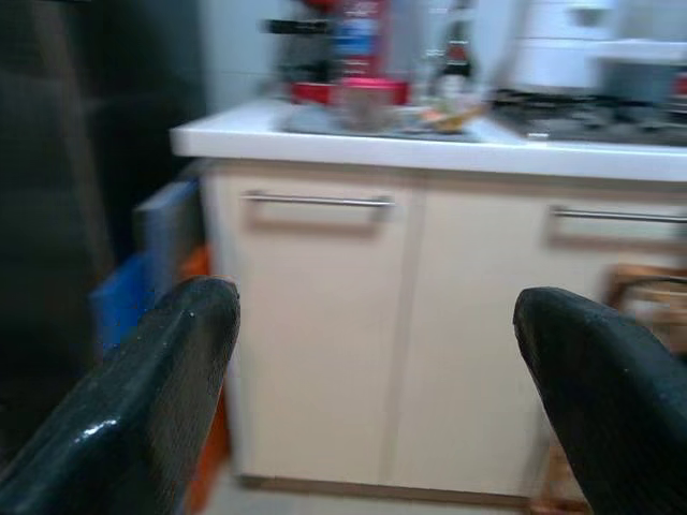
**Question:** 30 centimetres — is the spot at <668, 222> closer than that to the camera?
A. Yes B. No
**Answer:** B

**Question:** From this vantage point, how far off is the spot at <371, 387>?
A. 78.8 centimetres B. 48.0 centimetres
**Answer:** A

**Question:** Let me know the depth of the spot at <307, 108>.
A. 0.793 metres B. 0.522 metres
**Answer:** A

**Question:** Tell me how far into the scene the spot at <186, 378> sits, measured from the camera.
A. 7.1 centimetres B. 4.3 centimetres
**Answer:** A

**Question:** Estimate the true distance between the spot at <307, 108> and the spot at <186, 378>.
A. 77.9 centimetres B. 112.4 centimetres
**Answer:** A

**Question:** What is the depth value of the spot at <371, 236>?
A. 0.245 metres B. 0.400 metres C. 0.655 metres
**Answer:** C

